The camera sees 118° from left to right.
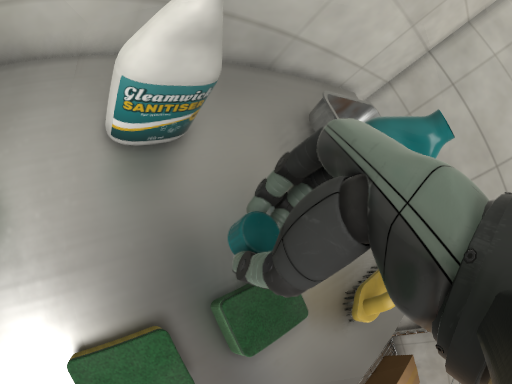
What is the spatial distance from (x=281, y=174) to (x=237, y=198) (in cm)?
12.9

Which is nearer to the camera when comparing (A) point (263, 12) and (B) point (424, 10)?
(A) point (263, 12)

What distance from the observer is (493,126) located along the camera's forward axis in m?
0.502

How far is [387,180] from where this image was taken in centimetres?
7.6

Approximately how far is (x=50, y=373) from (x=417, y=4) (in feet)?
2.811

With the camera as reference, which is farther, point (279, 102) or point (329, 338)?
point (279, 102)

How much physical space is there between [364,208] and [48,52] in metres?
0.400

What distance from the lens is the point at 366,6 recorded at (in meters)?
0.368

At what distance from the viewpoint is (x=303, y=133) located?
452 mm

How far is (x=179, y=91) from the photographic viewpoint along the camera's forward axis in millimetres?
204

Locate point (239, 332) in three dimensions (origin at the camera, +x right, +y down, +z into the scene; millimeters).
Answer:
(-15, 131, 206)

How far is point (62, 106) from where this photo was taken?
21.9 cm

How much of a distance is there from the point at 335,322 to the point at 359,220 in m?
0.300

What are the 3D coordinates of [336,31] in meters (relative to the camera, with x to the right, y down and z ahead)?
(0.170, -0.339, 0.429)

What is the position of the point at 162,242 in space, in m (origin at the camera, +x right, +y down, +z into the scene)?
(-0.094, 0.051, 0.235)

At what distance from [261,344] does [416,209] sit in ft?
0.694

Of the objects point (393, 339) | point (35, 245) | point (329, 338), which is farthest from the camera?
point (393, 339)

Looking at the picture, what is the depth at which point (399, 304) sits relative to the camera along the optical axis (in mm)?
64

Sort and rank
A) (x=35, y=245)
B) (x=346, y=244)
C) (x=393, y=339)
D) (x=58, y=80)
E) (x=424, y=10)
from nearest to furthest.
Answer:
(x=346, y=244)
(x=35, y=245)
(x=58, y=80)
(x=424, y=10)
(x=393, y=339)

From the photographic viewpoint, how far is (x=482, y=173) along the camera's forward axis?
561 mm

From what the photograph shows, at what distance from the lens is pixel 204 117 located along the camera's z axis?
33.3 cm

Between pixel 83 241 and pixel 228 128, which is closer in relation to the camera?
pixel 83 241

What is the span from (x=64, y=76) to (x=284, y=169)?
1.000ft
